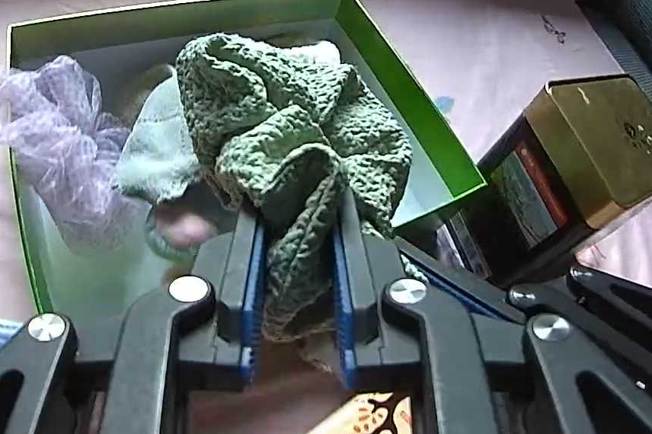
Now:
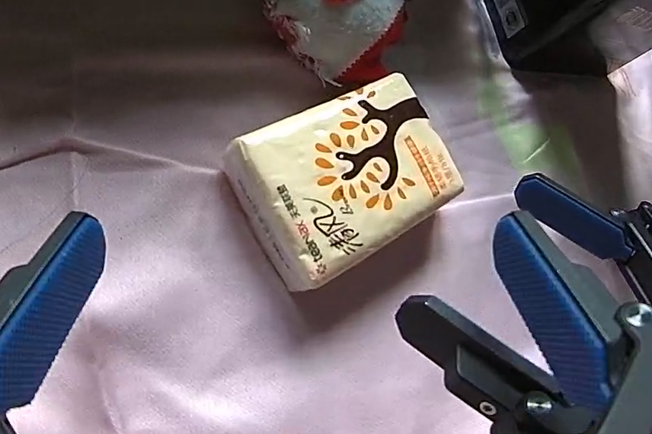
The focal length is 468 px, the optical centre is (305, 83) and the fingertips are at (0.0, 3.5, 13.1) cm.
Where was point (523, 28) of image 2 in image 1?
[488, 277]
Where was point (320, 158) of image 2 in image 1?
out of view
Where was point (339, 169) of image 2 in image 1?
out of view
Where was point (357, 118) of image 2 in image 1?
[368, 411]
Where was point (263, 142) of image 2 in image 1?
out of view
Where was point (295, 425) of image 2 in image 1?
out of view
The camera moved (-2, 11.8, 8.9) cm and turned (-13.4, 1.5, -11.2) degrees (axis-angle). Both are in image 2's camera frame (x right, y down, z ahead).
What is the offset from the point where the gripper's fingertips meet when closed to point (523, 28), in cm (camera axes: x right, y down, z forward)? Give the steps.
In image 1: (488, 277)
Lens distortion: too large to triangulate
Estimated depth ≈ 23.6 cm
Right of the camera ≈ 12.0 cm
Down from the camera ≈ -3.0 cm
Offset = (right, down, depth) - fingertips = (12.0, -3.0, 23.6) - (0.0, 3.5, 13.1) = (12.0, -6.5, 10.5) cm
Between the fingers? no
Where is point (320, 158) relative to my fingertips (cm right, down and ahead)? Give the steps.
In image 1: out of view, so can't triangulate
Estimated depth ≈ 14.4 cm
Right of the camera = (x - centre x) · depth / focal length = (320 - 305) · 14.4 / 468 = 0.5 cm
Down from the camera = (y - centre y) · depth / focal length = (158 - 83) · 14.4 / 468 = 2.3 cm
Offset = (right, down, depth) - fingertips = (0.5, 2.3, 14.4) - (0.0, 3.5, 13.1) = (0.5, -1.2, 1.3) cm
Between the fingers? no
